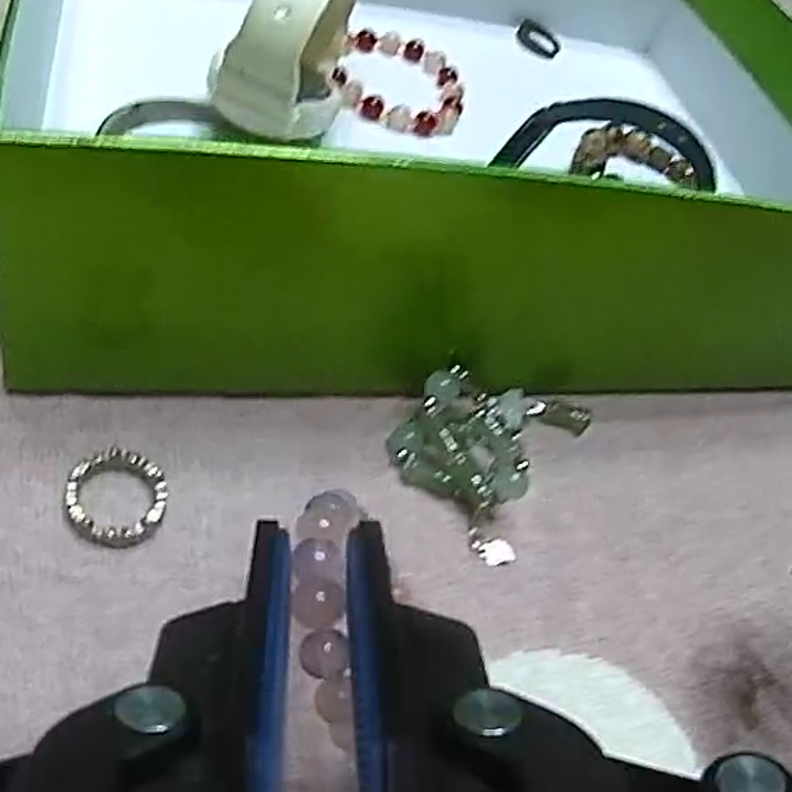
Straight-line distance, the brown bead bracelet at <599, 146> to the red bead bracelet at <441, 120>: 6 centimeters.
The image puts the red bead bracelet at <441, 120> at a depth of 29 centimeters.
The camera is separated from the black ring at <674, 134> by 23 centimeters.
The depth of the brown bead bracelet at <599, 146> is 30 centimeters.
